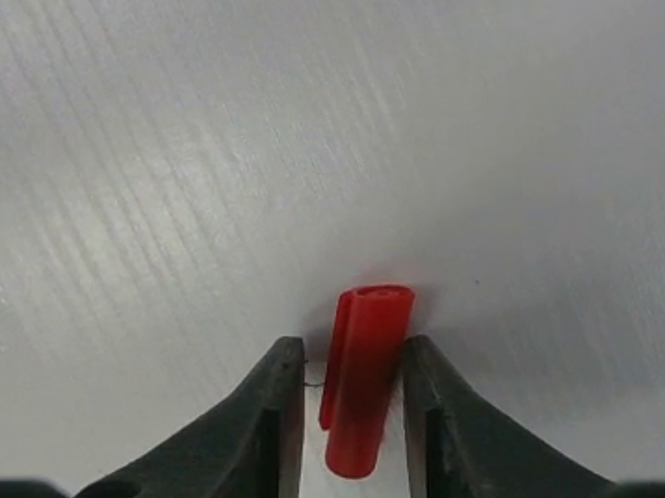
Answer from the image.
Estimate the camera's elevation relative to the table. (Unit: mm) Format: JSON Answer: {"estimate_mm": 139}
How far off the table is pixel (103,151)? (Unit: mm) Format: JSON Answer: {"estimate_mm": 0}
